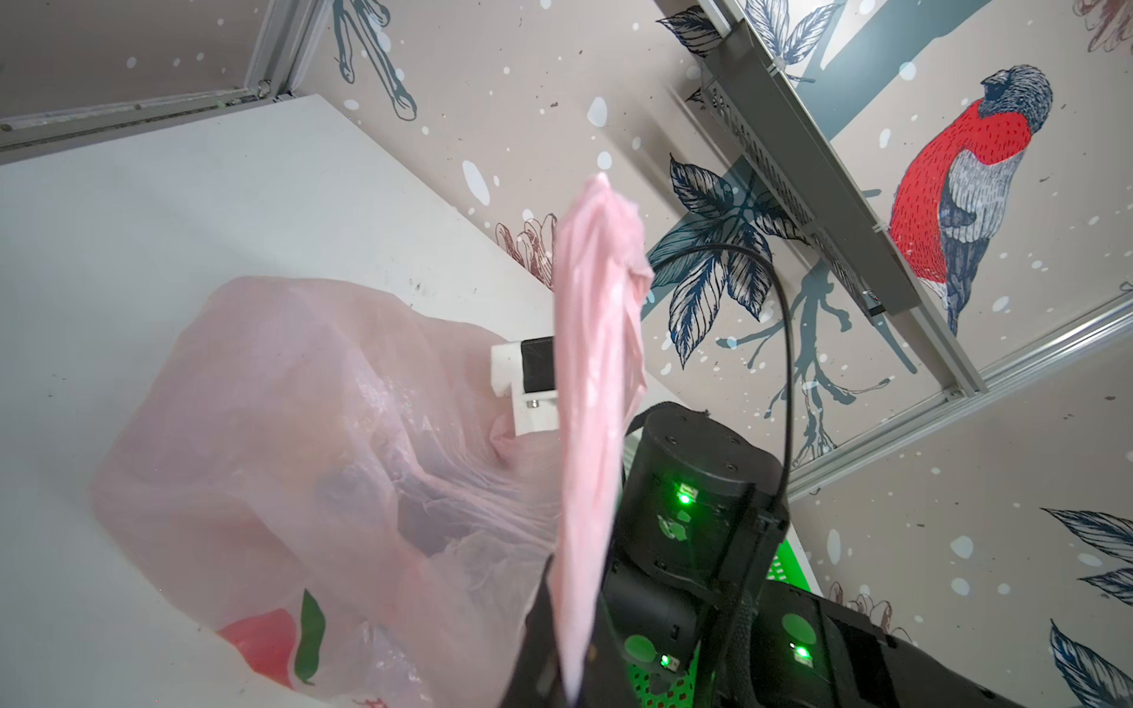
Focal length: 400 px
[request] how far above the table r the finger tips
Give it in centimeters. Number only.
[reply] 20.6
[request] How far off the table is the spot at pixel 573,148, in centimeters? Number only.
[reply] 17.9
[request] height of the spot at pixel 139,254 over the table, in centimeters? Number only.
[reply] 0.0
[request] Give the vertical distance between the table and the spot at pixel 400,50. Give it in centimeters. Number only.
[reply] 11.1
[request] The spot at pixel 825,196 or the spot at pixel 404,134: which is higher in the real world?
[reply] spot at pixel 825,196
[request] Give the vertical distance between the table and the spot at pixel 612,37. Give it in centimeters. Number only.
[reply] 30.6
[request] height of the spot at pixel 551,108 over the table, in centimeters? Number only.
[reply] 19.4
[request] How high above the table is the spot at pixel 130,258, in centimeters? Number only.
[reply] 0.0
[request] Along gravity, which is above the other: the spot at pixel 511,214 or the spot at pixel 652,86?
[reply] spot at pixel 652,86
